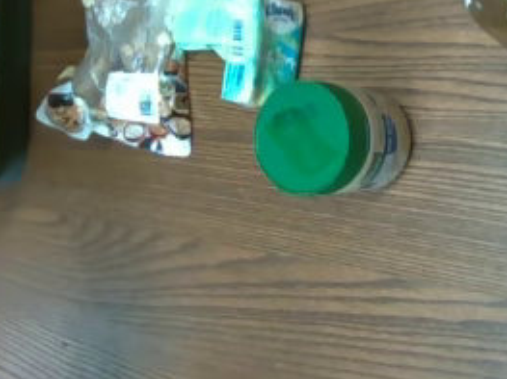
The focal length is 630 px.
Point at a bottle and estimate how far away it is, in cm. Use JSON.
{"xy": [330, 127], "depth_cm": 34.4}
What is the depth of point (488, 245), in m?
0.38
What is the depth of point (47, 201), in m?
0.63
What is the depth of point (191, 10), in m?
0.48
